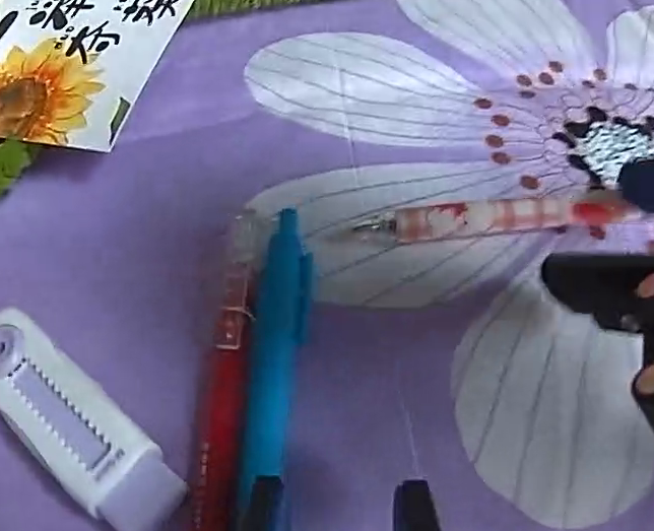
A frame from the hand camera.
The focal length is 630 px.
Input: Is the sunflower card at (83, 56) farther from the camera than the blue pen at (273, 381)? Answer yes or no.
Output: yes
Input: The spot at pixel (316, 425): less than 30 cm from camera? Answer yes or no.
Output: yes
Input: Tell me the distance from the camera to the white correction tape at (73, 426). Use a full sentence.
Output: In camera coordinates, the white correction tape at (73, 426) has a depth of 14.1 cm.
